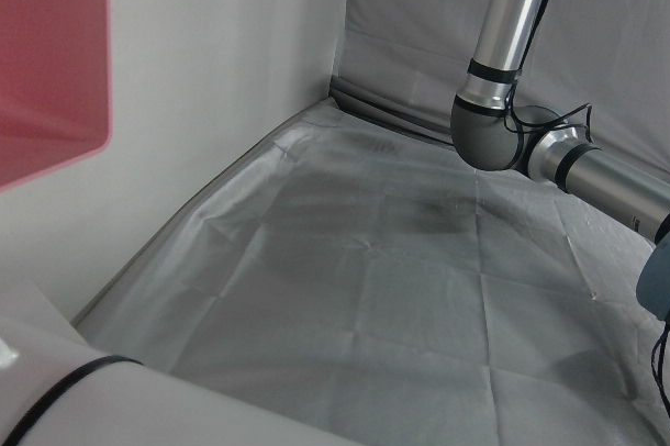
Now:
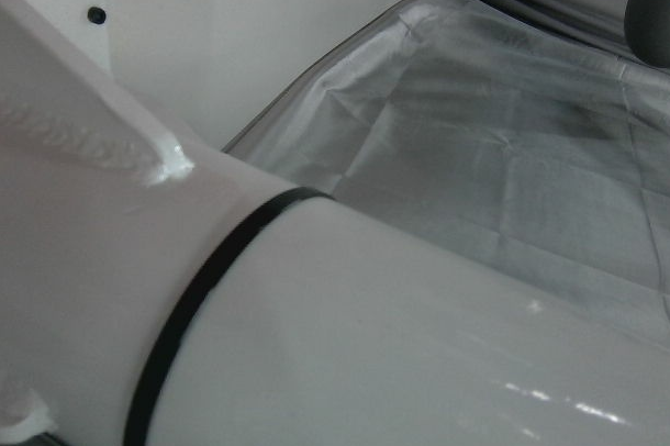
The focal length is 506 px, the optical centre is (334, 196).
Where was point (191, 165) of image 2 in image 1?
[16, 354]
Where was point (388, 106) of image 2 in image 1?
[263, 225]
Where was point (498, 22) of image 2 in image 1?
[368, 134]
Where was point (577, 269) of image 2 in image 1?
[418, 355]
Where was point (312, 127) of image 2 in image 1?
[190, 256]
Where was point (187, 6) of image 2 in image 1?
[55, 186]
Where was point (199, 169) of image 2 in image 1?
[22, 357]
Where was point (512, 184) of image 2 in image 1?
[369, 284]
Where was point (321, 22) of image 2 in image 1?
[194, 164]
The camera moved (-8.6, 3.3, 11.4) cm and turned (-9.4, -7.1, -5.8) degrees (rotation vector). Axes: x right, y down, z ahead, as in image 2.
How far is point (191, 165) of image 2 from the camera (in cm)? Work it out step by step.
In image 1: (16, 354)
Lens distortion: small
Without the rotation = (16, 354) rotated by (9.4, 7.1, 5.8) degrees = (97, 233)
Disparity in x = 97 - 191 = -94 px
Pixels from centre = 97 - 334 = -237 px
Depth = (focal length · move right - pixels from centre · move ahead) / disparity = (506 · (-8.6) - (-237) · 11.4) / (-94) = (-4351.6 - (-2701.8)) / (-94) = -1649.8 / (-94) = 17.6 cm
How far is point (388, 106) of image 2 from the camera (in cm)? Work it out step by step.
In image 1: (263, 225)
Lens distortion: small
Without the rotation = (263, 225) rotated by (9.4, 7.1, 5.8) degrees = (328, 138)
Disparity in x = 328 - 388 = -60 px
Pixels from centre = 328 - 334 = -6 px
Depth = (focal length · move right - pixels from centre · move ahead) / disparity = (506 · (-8.6) - (-6) · 11.4) / (-60) = (-4351.6 - (-68.4)) / (-60) = -4283.2 / (-60) = 71.4 cm
